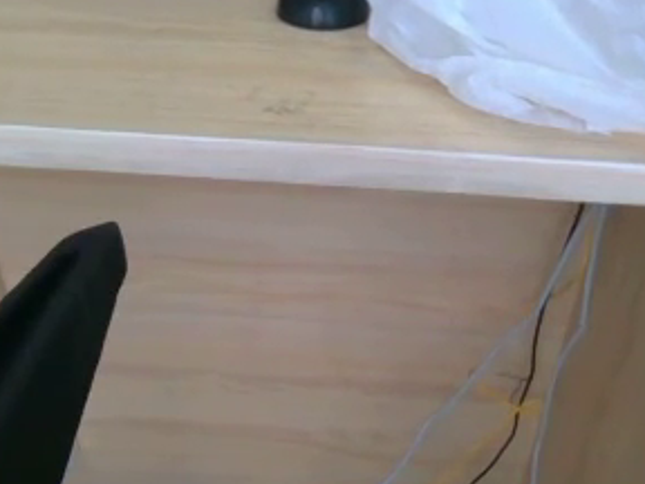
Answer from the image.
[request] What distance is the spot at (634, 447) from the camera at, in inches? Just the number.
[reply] 27.7
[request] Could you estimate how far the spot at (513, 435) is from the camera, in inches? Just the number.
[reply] 39.9
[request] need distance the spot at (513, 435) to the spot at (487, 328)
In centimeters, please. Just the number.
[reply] 19.7
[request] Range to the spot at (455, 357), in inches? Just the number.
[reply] 37.6
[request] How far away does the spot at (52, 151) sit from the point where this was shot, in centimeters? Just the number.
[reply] 32.3
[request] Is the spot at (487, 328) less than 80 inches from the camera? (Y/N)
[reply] Y.
